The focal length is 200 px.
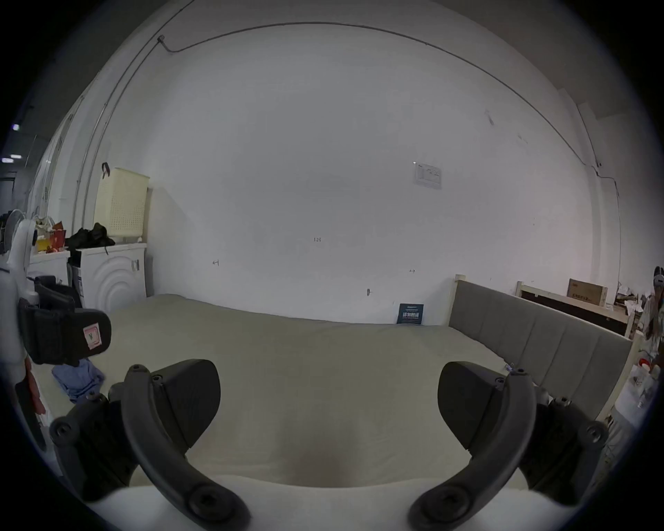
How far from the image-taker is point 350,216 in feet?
3.71

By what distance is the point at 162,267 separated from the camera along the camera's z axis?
1105mm

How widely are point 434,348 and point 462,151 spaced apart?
138.6 cm

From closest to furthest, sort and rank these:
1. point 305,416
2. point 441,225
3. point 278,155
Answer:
point 305,416 → point 278,155 → point 441,225

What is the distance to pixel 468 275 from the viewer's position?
120.4cm

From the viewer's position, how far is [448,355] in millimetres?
734

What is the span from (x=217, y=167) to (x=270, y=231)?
0.59 meters

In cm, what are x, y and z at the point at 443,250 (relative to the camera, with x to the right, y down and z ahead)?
(74.4, -10.3, 117.7)

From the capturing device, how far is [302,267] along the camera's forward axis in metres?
1.15

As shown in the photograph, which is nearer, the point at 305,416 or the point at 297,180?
the point at 305,416

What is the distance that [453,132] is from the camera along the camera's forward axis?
1084mm

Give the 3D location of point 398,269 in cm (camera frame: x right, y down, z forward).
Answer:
(41.5, 2.2, 117.6)

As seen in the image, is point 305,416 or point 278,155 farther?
point 278,155

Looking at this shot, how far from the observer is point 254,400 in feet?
1.41

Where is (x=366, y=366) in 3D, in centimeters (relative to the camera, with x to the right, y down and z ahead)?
(13.1, 37.9, 67.2)

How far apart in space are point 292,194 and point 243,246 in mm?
432

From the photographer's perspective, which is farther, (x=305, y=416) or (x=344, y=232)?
(x=344, y=232)

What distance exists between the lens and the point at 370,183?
111.3cm

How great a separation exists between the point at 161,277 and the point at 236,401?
1269mm

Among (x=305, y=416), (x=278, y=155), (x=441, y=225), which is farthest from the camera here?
(x=441, y=225)

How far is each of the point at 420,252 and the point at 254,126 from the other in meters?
1.38

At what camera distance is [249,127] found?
1.03 m

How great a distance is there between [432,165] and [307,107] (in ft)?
3.04
